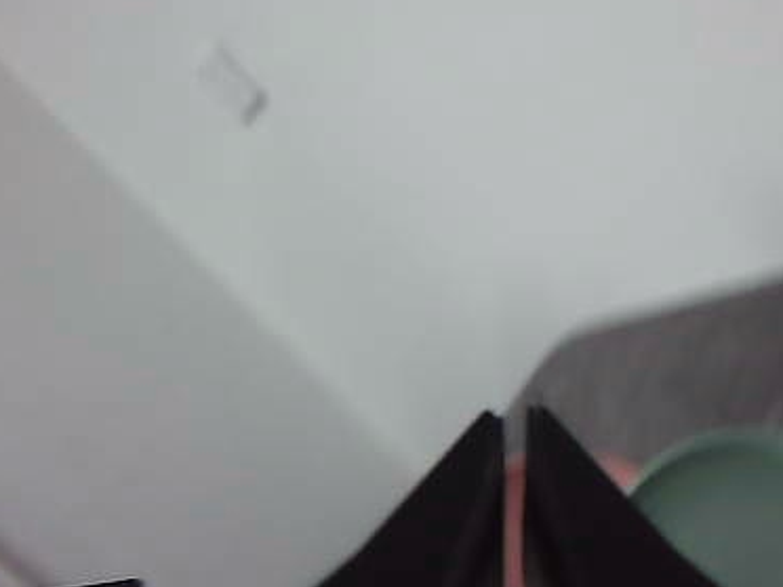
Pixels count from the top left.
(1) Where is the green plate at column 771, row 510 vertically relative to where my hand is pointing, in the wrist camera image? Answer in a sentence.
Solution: Offset is 23.0 cm down.
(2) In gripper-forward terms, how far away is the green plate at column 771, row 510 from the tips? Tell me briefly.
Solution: The green plate at column 771, row 510: 27.4 cm.
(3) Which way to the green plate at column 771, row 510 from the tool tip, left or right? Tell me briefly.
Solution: My answer: right.
